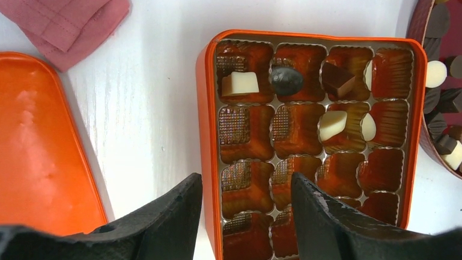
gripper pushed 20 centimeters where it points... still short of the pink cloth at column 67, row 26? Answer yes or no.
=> No
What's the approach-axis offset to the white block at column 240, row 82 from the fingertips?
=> About 7.4 centimeters
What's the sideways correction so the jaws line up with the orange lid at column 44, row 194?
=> Left: 15.3 centimeters
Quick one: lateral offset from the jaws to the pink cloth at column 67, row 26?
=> Left: 12.0 centimeters
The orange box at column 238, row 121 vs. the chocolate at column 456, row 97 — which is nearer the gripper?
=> The orange box
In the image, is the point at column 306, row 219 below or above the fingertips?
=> Below
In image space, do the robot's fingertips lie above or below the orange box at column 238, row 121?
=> Below
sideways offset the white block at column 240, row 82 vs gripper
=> Left: 0.4 centimeters
